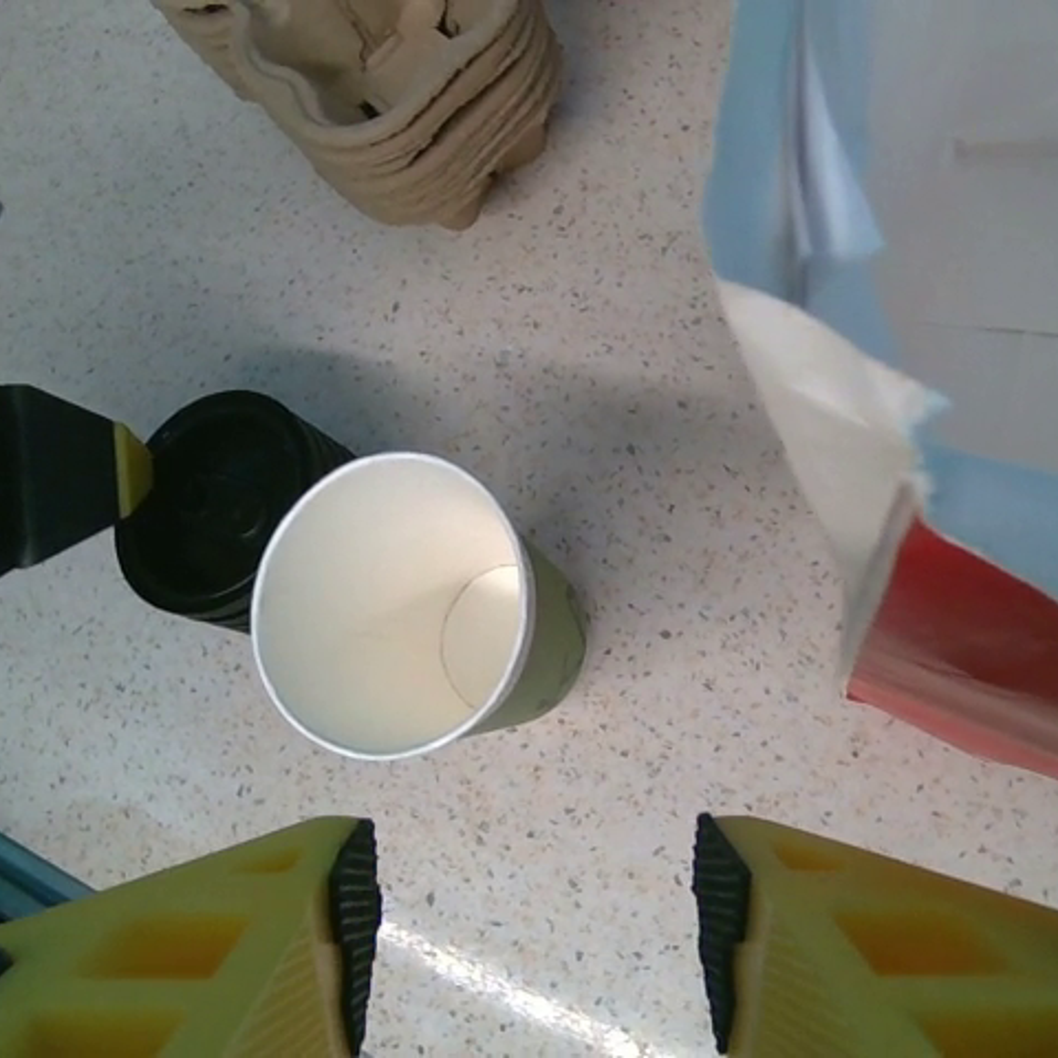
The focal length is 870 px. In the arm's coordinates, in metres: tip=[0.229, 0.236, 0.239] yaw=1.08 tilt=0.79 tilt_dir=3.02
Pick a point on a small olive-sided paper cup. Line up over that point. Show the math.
Small olive-sided paper cup: at (413, 629)
Where the gripper would land: (760, 794)
Offset right in the image ≈ -0.124 m
Offset up in the image ≈ 0.063 m
Image right, in the arm's axes = (cos(yaw), sin(yaw)) = (cos(1.08), sin(1.08)) = (0.471, 0.882)
Image up, in the arm's axes = (-sin(yaw), cos(yaw)) = (-0.882, 0.471)
Move = offset right · image right + offset up · image up = -0.124 · (0.471, 0.882) + 0.063 · (-0.882, 0.471) = (-0.114, -0.080) m
New position = tip + move = (0.229, 0.236) + (-0.114, -0.080) = (0.115, 0.156) m
Length of the move = √((-0.114)² + (-0.080)²) = 0.139 m
Lined up already (within 0.02 m)? 0.139 ≥ 0.02, so no
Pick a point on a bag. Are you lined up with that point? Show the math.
Bag: at (966, 197)
Where the gripper would land: (760, 794)
Offset right in the image ≈ 0.093 m
Offset up in the image ≈ 0.213 m
Image right, in the arm's axes = (cos(yaw), sin(yaw)) = (cos(1.08), sin(1.08)) = (0.471, 0.882)
Image up, in the arm's axes = (-sin(yaw), cos(yaw)) = (-0.882, 0.471)
Move = offset right · image right + offset up · image up = 0.093 · (0.471, 0.882) + 0.213 · (-0.882, 0.471) = (-0.144, 0.182) m
New position = tip + move = (0.229, 0.236) + (-0.144, 0.182) = (0.085, 0.418) m
Length of the move = √((-0.144)² + 0.182²) = 0.232 m
Lined up (within 0.02 m)? 0.232 ≥ 0.02, so no
